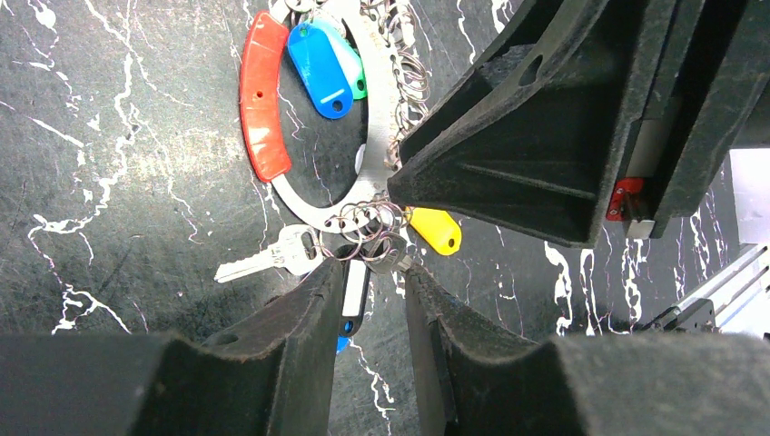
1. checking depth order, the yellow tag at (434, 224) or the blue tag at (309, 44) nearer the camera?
blue tag
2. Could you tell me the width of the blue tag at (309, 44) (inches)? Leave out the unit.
0.8
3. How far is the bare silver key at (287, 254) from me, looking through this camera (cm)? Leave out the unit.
19.7
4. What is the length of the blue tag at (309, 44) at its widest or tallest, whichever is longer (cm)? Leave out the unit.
4.9
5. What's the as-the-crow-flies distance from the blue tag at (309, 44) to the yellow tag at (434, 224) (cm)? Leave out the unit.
12.1
